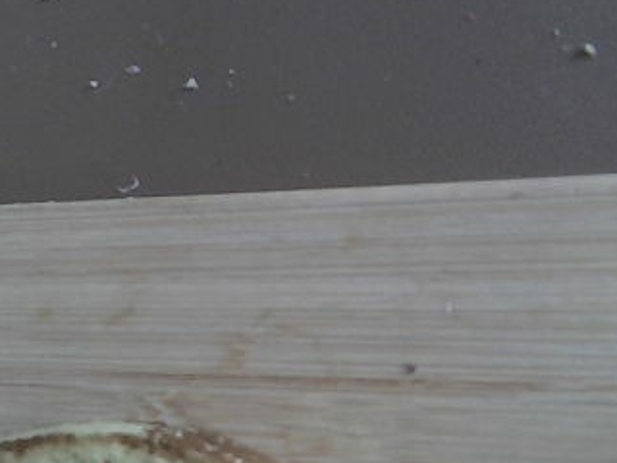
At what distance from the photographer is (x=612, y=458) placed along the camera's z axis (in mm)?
166

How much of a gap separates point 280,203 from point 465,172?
4.0cm

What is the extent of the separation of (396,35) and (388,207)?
4.3 centimetres

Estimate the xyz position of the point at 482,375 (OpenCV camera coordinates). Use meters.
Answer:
(0.033, 0.027, 0.173)

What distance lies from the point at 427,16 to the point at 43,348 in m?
0.111

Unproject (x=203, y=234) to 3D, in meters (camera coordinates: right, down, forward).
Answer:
(-0.022, 0.001, 0.189)

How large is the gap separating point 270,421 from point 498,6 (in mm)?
100

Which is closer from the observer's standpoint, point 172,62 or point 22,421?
point 22,421

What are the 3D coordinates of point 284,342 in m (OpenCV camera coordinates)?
(-0.005, 0.023, 0.181)

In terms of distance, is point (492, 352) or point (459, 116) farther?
point (459, 116)

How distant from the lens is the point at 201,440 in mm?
167

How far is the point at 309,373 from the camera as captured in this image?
0.179 m

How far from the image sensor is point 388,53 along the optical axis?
20.2 centimetres

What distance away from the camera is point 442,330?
0.176 metres

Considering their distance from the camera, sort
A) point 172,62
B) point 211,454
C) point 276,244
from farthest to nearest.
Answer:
point 172,62 > point 276,244 > point 211,454

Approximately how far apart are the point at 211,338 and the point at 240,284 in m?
0.013

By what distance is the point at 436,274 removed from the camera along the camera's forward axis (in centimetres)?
17.8

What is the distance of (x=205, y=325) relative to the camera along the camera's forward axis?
18.5cm

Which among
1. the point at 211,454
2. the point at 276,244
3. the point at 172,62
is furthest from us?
the point at 172,62

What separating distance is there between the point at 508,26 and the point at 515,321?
6.5 cm

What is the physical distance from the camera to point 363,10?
0.206m

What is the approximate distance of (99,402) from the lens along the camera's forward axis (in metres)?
0.187

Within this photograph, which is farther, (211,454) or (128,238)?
(128,238)
